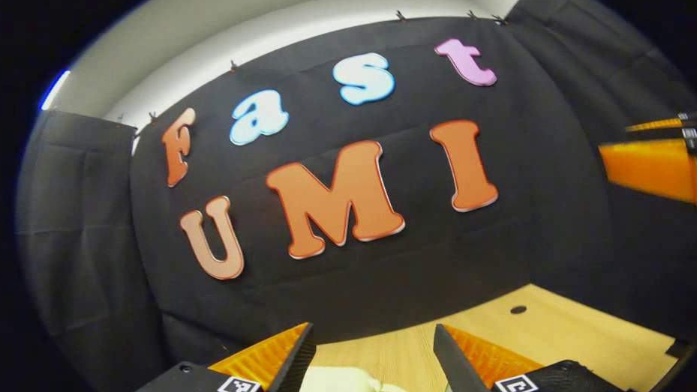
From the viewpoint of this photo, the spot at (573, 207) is 23.4 inches away.
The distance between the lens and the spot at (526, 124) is 26.8 inches.
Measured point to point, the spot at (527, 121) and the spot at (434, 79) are 15.3 inches apart.
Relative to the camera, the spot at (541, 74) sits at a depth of 23.7 inches.
